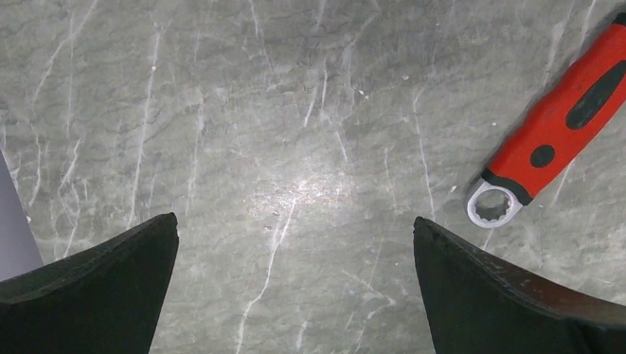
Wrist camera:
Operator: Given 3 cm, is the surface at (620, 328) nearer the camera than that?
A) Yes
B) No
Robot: B) No
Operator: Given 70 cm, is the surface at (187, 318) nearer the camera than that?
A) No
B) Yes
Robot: B) Yes
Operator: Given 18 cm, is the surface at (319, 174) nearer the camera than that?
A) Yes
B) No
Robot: B) No
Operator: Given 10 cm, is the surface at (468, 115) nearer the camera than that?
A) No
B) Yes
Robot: A) No
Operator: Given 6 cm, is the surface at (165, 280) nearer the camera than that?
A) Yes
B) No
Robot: B) No
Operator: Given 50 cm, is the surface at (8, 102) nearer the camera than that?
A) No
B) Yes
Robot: B) Yes
